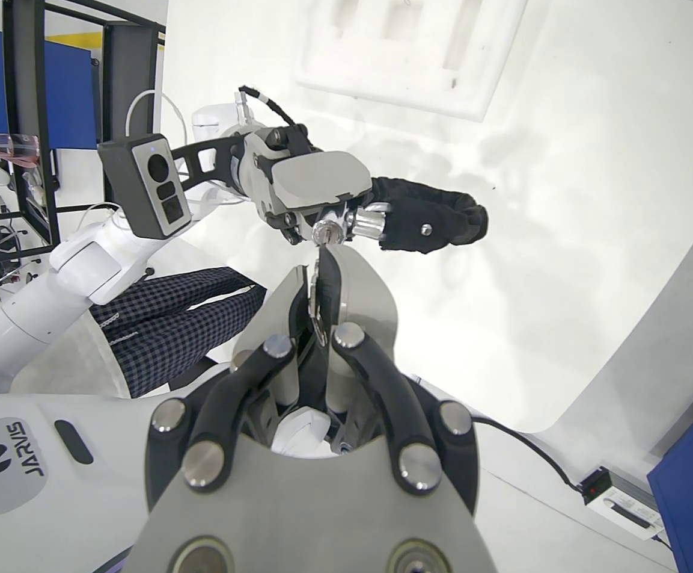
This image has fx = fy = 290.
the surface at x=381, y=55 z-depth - 382 millimetres
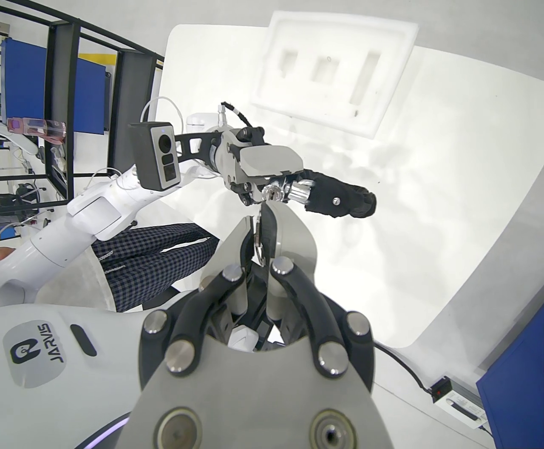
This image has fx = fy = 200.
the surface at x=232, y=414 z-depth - 46 millimetres
